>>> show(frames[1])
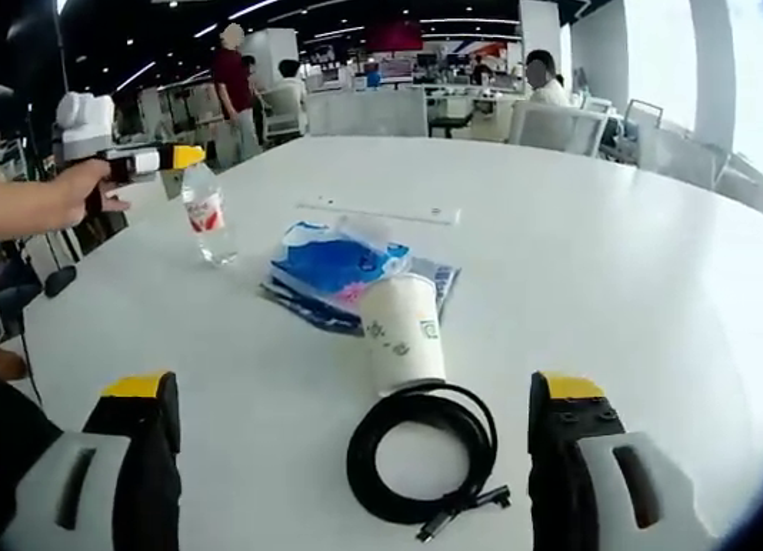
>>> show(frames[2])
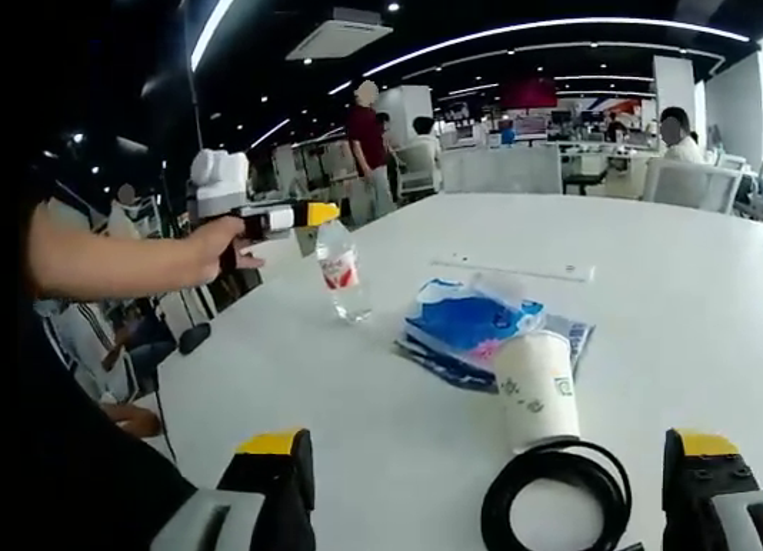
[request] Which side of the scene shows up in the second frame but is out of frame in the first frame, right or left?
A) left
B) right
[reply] A) left
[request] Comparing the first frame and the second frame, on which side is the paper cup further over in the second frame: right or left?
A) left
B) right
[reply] B) right
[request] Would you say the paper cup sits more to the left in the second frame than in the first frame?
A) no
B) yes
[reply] A) no
